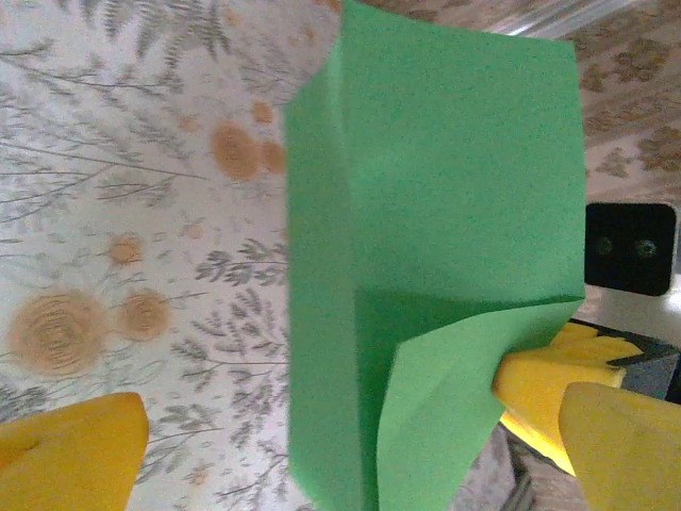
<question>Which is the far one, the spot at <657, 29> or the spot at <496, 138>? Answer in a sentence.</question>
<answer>Seen from the camera, of the spot at <657, 29> and the spot at <496, 138> the further one is the spot at <657, 29>.</answer>
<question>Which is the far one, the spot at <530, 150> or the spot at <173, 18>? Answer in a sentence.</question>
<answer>Seen from the camera, of the spot at <530, 150> and the spot at <173, 18> the further one is the spot at <173, 18>.</answer>
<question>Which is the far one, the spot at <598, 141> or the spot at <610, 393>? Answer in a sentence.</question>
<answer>Seen from the camera, of the spot at <598, 141> and the spot at <610, 393> the further one is the spot at <598, 141>.</answer>
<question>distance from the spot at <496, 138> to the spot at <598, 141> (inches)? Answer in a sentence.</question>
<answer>The spot at <598, 141> lies at a distance from the spot at <496, 138> of about 24.6 inches.</answer>
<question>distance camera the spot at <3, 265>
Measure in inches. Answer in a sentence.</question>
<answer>The distance from the camera to the spot at <3, 265> is 7.3 inches.</answer>
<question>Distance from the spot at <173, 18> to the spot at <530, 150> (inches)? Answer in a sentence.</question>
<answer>Measured in 3D, the distance from the spot at <530, 150> to the spot at <173, 18> is 10.8 inches.</answer>
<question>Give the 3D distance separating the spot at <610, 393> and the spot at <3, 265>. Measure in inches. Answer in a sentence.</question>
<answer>Measured point to point, the spot at <610, 393> and the spot at <3, 265> are 9.2 inches apart.</answer>
